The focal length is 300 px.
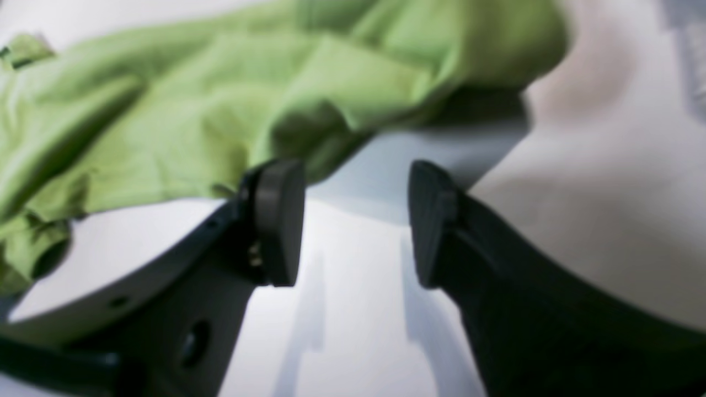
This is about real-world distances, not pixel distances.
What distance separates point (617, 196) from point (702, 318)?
0.188ft

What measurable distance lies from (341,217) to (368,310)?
57 mm

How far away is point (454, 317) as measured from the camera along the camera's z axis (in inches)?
6.13

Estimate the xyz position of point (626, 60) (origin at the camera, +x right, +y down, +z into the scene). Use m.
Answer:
(0.134, -0.068, 0.146)

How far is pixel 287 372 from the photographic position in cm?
18.4

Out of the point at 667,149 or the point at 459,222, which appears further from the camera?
the point at 667,149

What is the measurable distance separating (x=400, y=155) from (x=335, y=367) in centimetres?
12.9

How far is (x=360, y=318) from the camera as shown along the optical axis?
173 mm

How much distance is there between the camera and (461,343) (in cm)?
15.1

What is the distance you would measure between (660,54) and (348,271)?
19.2 centimetres

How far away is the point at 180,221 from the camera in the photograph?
21.2cm

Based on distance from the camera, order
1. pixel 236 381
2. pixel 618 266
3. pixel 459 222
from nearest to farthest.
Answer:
pixel 459 222 < pixel 618 266 < pixel 236 381

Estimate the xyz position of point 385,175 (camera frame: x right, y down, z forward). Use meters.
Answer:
(0.019, -0.014, 0.181)

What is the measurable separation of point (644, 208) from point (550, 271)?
0.118m

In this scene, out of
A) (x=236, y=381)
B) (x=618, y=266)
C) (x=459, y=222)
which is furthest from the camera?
(x=236, y=381)

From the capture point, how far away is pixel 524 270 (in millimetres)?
62

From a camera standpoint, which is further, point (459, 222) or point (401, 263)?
point (401, 263)

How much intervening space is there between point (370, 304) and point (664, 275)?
0.442 ft

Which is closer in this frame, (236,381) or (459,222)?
(459,222)

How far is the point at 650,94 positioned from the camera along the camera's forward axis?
0.462 feet

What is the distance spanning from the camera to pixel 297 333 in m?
0.186

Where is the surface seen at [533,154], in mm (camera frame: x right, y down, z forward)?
(92, -23, 155)

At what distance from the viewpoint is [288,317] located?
190 millimetres
